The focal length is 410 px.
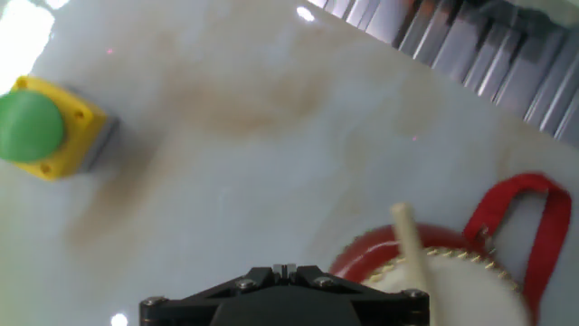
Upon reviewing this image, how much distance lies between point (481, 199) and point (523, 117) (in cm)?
9.8

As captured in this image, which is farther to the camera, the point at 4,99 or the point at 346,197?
the point at 346,197

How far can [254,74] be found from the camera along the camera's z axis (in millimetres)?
404

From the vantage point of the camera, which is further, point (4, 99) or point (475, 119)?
point (475, 119)

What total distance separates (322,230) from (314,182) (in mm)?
49

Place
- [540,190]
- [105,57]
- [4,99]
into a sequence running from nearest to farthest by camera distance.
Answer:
1. [4,99]
2. [105,57]
3. [540,190]

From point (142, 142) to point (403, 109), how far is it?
0.857 feet

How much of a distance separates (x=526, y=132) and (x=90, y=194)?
0.443 meters

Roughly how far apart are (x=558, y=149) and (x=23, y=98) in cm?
49.8

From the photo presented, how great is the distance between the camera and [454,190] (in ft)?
1.376

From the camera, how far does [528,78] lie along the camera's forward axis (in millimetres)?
424

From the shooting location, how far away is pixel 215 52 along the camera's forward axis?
40.2cm

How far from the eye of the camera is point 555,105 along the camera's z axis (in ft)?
1.398

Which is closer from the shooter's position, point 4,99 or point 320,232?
point 4,99

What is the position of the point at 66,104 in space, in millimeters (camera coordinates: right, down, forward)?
(-189, -46, 344)

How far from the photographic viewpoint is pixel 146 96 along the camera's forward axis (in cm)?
39.9

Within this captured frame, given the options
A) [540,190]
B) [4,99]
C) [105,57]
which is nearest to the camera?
[4,99]

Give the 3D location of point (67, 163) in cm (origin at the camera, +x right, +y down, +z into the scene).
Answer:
(-19.7, 0.4, 36.0)

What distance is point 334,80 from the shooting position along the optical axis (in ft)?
1.342

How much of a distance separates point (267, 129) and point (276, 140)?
0.049ft

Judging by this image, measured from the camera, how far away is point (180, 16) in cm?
39.8

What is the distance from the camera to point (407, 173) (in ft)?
1.366

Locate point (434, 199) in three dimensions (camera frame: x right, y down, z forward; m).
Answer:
(0.146, 0.041, 0.418)
